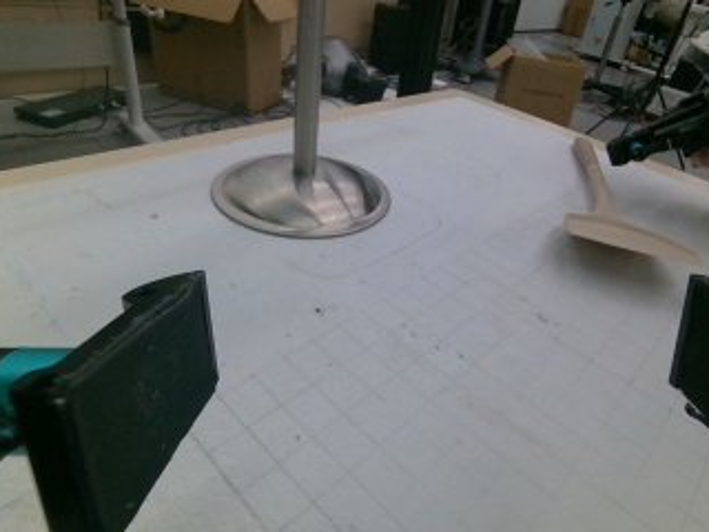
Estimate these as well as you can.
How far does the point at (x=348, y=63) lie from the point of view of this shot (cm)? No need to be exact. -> about 244 cm
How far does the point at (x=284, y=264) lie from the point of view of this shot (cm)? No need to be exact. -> about 33 cm
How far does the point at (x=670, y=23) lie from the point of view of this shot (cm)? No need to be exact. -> about 317 cm
